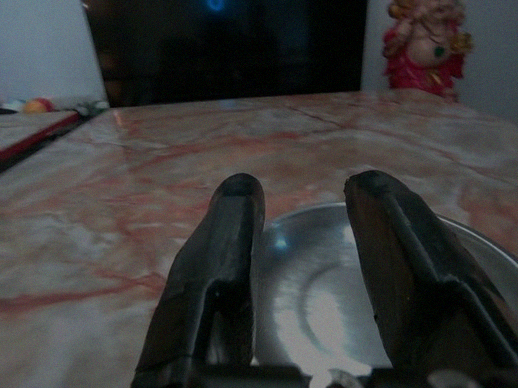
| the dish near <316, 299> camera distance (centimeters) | 22.3 |
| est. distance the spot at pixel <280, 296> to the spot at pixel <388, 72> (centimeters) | 124.8 |
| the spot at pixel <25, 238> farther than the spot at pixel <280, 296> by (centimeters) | 11.4 |
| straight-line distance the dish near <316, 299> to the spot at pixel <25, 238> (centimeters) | 31.2 |
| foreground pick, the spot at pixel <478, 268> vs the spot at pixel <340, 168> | spot at pixel <478, 268> |
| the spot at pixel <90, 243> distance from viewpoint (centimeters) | 32.0 |
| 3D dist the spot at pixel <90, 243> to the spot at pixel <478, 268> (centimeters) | 33.5 |
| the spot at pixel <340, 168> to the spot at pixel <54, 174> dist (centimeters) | 44.1 |
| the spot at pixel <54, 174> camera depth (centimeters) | 50.6 |
